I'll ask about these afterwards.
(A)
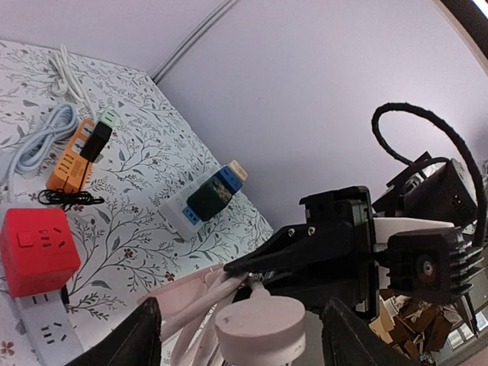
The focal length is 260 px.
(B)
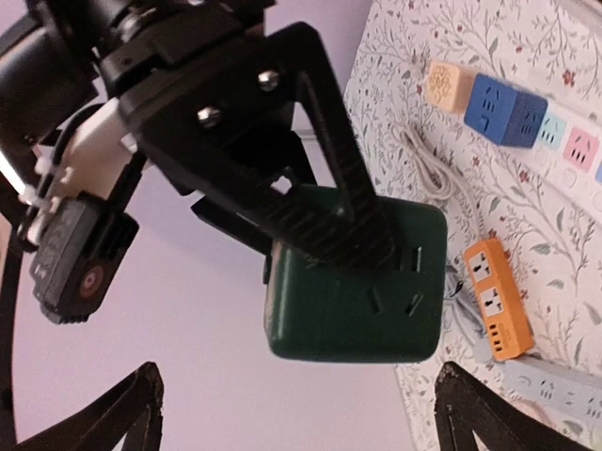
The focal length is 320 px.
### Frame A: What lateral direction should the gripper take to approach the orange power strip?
left

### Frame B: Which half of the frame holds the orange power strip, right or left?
right

